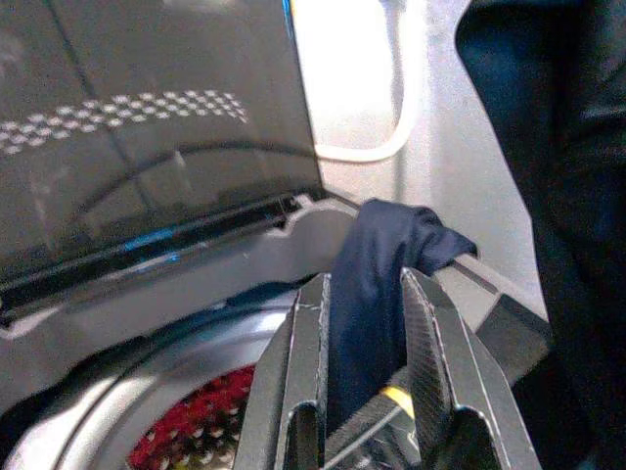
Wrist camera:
which is nearer, the spot at <79, 97> or the spot at <353, 52>
Reply in plain English.
The spot at <79, 97>, I think.
Which one is more distant from the lens: the spot at <187, 313> or the navy garment near <377, 265>? Reply in plain English.
Looks like the spot at <187, 313>.
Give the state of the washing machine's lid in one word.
Open
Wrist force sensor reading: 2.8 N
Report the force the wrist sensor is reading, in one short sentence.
The wrist force sensor reads 2.8 N.
What depth does the camera see the spot at <98, 217> at? No need to be exact. Reply in plain English.
41 cm.
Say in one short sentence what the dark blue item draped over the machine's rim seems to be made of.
It seems to be made of soft fabric.
am i right that the spot at <279, 298> is further from camera than the spot at <152, 268>
Yes.
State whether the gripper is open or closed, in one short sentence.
The gripper is open, with a gap between its fingers.
